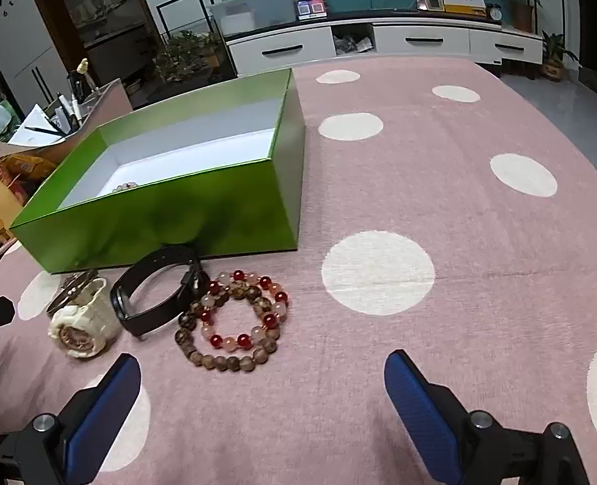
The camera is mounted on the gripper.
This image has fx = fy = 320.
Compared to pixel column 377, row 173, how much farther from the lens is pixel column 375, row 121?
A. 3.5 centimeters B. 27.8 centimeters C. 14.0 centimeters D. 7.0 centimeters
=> D.
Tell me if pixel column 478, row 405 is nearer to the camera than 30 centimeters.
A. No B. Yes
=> B.
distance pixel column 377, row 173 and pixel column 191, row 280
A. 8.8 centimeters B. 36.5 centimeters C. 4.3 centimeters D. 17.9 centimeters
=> D.
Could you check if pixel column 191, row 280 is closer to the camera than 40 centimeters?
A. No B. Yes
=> B.
